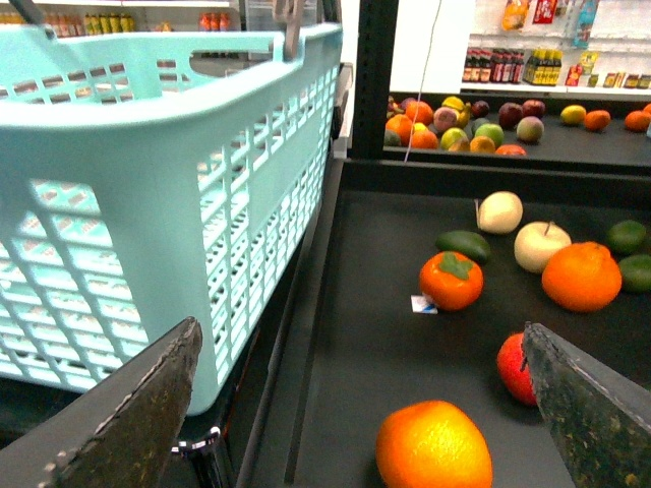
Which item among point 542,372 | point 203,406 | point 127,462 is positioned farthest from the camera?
point 203,406

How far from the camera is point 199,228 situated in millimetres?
177

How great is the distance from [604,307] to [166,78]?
0.677m

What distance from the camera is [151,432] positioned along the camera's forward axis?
7.7 centimetres

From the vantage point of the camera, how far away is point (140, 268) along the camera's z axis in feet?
0.544

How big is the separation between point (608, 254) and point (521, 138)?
538 millimetres

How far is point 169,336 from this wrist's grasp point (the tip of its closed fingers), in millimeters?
45

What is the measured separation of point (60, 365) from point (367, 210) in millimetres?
655

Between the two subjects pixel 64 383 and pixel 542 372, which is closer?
pixel 542 372

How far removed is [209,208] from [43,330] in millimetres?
123

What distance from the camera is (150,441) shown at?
0.253ft

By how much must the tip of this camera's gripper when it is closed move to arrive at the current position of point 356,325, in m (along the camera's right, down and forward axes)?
(0.036, 0.087, 0.466)

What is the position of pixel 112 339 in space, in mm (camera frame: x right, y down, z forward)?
(-109, 47, 207)

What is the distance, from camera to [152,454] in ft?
0.258

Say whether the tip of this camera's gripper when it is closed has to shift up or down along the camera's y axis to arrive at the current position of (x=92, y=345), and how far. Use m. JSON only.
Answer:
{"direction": "down", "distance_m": 0.031}

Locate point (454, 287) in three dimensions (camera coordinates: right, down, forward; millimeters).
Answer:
(181, 55, 567)

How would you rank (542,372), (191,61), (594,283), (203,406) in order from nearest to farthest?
(542,372) → (203,406) → (191,61) → (594,283)

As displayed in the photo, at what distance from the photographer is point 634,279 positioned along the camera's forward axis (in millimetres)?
618

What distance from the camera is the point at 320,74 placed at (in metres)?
0.365

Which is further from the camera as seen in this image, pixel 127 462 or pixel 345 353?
pixel 345 353

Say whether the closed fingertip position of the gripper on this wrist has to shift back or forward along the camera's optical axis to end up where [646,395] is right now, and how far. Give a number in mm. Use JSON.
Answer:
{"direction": "back", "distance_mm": 29}

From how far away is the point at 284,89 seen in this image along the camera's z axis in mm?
248

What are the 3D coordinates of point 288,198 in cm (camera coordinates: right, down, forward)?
(-3.2, -4.4, 36.1)

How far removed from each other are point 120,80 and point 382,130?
71.3cm

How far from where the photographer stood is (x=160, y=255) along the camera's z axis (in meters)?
0.165

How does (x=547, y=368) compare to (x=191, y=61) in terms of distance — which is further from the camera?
(x=191, y=61)

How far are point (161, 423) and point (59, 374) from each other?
198 millimetres
